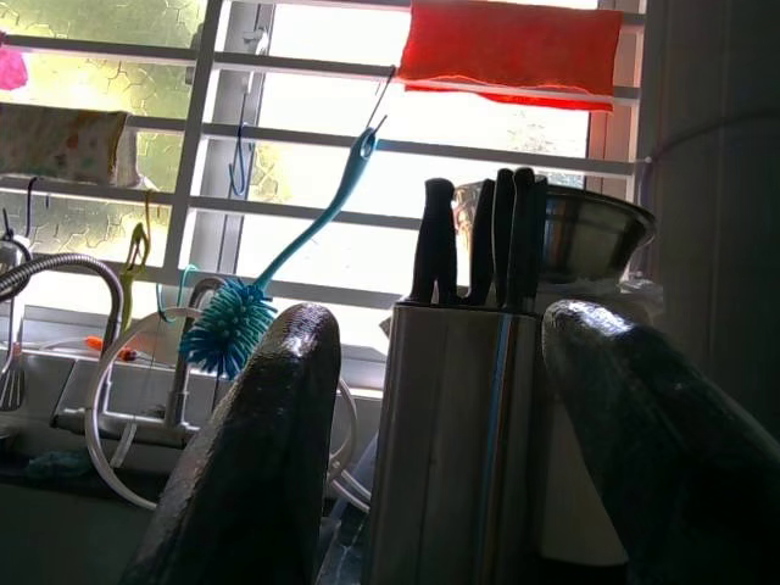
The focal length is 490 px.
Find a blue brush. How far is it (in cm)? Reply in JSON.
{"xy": [233, 330], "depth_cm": 43.5}
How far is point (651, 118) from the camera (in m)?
0.655
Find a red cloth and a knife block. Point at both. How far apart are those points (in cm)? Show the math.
Red cloth: at (512, 50), depth ≈ 66.4 cm
Knife block: at (450, 427), depth ≈ 32.5 cm
Gap in the image plane ≈ 43.4 cm
Depth gap = 66.4 − 32.5 = 33.9 cm
Total distance = √(gap in the image plane² + depth gap²) = √(43.4² + 33.9²) = 55.1 cm
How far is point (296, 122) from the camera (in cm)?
72.9
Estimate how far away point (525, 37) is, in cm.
66.7
